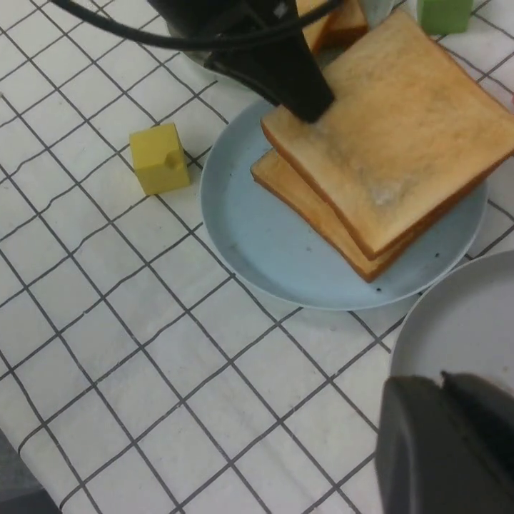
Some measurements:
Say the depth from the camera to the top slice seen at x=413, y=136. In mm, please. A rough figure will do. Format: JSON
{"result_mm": 387}
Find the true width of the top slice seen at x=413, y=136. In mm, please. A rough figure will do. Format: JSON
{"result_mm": 109}
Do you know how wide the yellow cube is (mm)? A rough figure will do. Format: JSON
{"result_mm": 37}
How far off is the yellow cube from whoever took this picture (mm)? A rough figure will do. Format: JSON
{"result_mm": 457}
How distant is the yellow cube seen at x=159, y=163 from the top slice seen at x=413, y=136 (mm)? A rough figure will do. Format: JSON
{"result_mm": 168}
